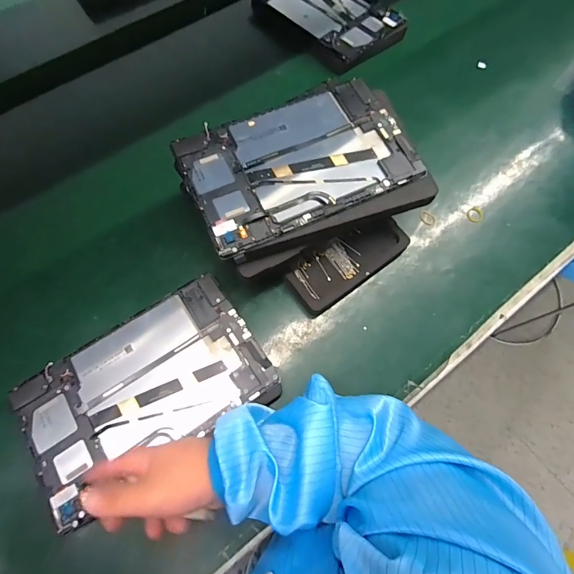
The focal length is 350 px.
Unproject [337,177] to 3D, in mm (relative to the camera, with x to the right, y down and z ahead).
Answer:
(53, -118, 374)

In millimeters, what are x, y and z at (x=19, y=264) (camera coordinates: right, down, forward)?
(-363, -32, 456)

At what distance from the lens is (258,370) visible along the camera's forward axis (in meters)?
0.374

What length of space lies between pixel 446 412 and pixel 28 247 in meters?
1.164

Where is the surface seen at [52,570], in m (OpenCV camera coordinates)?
(-0.221, 0.264, 0.327)

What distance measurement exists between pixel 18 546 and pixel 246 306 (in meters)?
0.322

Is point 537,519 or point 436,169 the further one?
point 436,169

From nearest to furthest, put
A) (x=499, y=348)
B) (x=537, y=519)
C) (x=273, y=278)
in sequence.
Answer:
(x=537, y=519)
(x=273, y=278)
(x=499, y=348)

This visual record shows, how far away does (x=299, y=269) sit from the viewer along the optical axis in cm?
42.7

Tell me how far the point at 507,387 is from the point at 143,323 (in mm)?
1221

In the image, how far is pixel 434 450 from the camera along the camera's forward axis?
25.6 cm

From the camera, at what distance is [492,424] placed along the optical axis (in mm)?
1134

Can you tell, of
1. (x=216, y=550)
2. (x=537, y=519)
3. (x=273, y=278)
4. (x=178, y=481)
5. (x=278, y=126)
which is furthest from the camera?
(x=273, y=278)

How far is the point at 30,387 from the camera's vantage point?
1.167 ft

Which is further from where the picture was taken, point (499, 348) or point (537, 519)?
point (499, 348)

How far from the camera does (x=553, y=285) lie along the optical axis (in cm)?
136.8

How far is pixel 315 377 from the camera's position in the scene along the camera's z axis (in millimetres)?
310

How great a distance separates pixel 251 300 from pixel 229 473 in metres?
0.205

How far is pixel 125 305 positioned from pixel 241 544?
11.19 inches

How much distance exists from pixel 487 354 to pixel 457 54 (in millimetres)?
950

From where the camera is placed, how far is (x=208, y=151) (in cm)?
37.3

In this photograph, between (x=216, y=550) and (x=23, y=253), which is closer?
(x=216, y=550)

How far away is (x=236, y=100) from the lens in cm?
54.3
